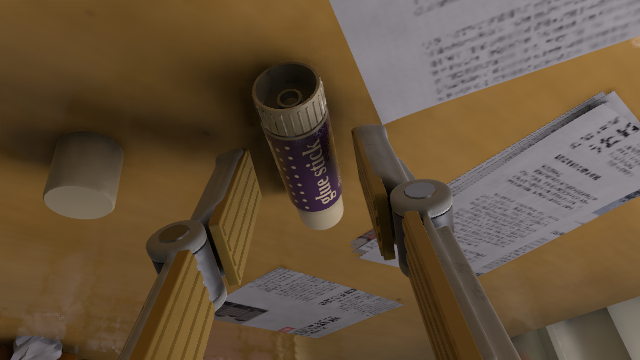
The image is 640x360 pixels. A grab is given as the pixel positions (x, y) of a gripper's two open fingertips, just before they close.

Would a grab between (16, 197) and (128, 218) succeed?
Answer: No

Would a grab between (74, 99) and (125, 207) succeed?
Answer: Yes

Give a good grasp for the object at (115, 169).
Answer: [[21, 148], [148, 173]]

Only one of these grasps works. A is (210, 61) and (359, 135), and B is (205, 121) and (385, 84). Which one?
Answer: B

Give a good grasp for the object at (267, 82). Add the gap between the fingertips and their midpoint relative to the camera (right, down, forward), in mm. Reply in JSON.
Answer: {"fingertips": [[252, 157], [360, 137]], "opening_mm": 47, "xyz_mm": [-6, -14, 194]}

